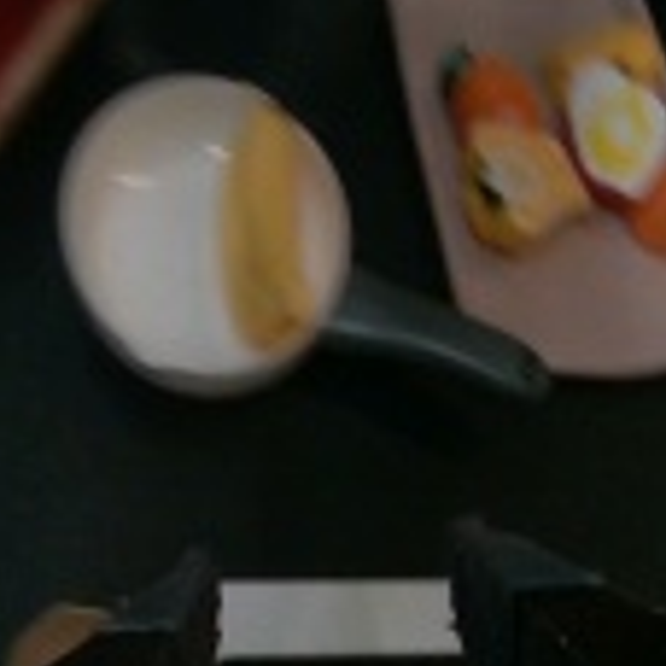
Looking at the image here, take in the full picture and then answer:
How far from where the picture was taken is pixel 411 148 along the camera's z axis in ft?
1.524

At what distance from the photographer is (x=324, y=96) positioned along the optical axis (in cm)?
47.0

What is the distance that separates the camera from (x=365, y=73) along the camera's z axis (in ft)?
1.579

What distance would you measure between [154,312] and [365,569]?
12.1 centimetres

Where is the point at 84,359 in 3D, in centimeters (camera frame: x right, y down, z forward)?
(-10.4, 0.9, 38.2)

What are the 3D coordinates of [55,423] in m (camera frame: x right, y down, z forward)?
(-0.112, 0.028, 0.367)

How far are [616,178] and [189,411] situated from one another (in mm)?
221

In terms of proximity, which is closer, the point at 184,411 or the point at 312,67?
the point at 184,411

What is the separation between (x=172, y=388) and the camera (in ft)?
1.184

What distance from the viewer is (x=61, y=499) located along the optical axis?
1.158 feet

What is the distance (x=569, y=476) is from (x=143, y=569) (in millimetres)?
183

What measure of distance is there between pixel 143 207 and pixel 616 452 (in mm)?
224

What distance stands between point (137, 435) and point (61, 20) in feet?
0.569

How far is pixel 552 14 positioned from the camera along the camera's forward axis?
0.520 m

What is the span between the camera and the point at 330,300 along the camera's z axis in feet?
1.224

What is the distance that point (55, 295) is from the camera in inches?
15.49

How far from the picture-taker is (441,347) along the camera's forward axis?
37.2 cm

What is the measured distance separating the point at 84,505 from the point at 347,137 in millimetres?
193

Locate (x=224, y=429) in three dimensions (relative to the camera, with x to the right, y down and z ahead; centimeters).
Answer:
(-4.5, 3.0, 37.9)
